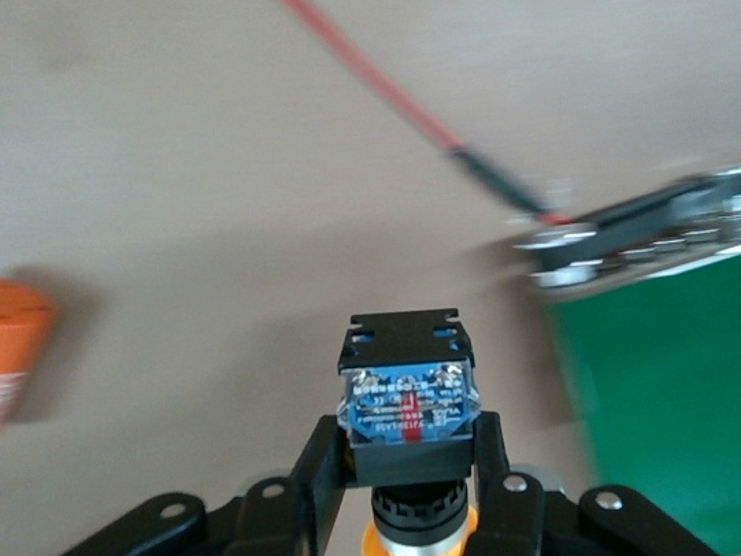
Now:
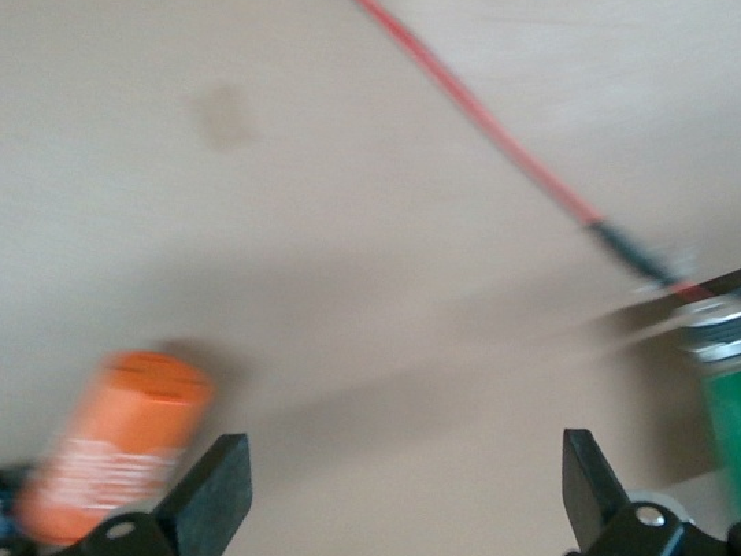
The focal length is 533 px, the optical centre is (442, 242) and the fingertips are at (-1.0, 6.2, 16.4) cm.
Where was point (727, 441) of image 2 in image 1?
[572, 372]
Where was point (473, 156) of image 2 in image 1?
[325, 78]
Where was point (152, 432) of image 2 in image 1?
out of view
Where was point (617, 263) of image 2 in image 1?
[485, 192]
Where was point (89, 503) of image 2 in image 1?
out of view
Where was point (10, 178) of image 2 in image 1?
out of view
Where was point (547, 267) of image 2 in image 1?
[411, 196]
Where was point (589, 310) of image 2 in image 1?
[463, 241]
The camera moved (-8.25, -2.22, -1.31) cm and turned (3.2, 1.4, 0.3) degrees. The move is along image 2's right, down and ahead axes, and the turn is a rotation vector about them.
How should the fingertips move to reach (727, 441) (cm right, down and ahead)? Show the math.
In image 1: (572, 372)
Lens distortion: small
Without the rotation = (572, 372) rotated by (-3.2, -1.4, -0.3) degrees = (561, 403)
Disparity in x = 561 - 727 = -166 px
Pixels from centre = 561 - 442 = 119 px
Depth = (focal length * move right - pixels from centre * move ahead) / disparity = (533 * (-8.25) - 119 * (-1.31)) / (-166) = (-4397.25 - (-155.89)) / (-166) = -4241.36 / (-166) = 25.6 cm
Right of the camera ≈ 13.9 cm
Down from the camera ≈ 9.6 cm
From the fingertips = (right, down, depth) - fingertips = (13.9, 9.6, 25.6) - (-1.0, 6.2, 16.4) = (14.9, 3.4, 9.2) cm
Is that point where the fingertips would close? no
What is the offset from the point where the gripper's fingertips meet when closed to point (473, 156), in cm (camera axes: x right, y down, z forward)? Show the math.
In image 1: (325, 78)
Lens distortion: small
Without the rotation = (325, 78) rotated by (-3.2, -1.4, -0.3) degrees = (312, 110)
Disparity in x = 312 - 473 = -161 px
Pixels from centre = 312 - 442 = -130 px
Depth = (focal length * move right - pixels from centre * move ahead) / disparity = (533 * (-8.25) - (-130) * (-1.31)) / (-161) = (-4397.25 - 170.3) / (-161) = -4567.55 / (-161) = 28.4 cm
Right of the camera = (x - centre x) * depth / focal length = (473 - 442) * 28.4 / 533 = 1.7 cm
Down from the camera = (y - centre y) * depth / focal length = (156 - 242) * 28.4 / 533 = -4.6 cm
From the fingertips = (right, down, depth) - fingertips = (1.7, -4.6, 28.4) - (-1.0, 6.2, 16.4) = (2.7, -10.8, 12.0) cm
Is that point where the fingertips would close? no
